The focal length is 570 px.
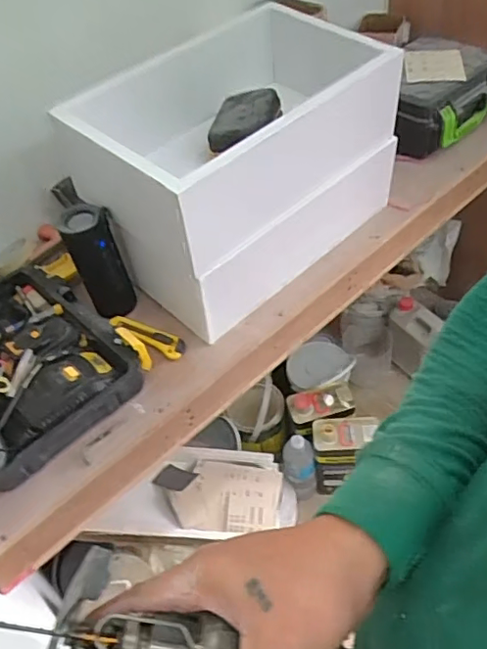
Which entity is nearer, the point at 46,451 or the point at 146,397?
the point at 46,451

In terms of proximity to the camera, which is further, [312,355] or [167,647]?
[312,355]

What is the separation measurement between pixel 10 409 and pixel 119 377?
14.5cm

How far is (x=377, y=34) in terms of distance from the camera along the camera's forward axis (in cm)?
137.0

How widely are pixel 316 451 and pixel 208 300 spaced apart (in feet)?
2.278

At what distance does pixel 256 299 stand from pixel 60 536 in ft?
1.524

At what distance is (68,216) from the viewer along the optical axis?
2.779 feet

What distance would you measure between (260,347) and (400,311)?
0.954 meters

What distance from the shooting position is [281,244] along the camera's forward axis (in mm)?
920

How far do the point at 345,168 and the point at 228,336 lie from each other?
1.127 ft

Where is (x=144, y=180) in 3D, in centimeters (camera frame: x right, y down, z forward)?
(-12.2, -17.9, 71.5)

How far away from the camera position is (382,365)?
1798 millimetres

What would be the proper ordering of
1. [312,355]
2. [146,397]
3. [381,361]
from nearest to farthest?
[146,397]
[312,355]
[381,361]

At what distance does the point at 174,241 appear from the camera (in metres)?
0.768

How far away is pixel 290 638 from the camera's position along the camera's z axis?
10.25 inches

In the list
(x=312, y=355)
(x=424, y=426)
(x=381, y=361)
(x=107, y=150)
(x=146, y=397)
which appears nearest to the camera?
(x=424, y=426)

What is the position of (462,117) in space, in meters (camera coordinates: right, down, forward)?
(0.448, -0.421, 1.141)

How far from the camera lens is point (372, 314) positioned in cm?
178.7

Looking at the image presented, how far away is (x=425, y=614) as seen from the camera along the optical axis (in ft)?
0.942

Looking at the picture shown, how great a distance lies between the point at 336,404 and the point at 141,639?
48.03 inches

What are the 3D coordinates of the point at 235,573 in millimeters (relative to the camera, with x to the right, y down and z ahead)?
(-4, 126, 288)

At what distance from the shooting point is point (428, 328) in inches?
64.19

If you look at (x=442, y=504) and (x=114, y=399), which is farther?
(x=114, y=399)
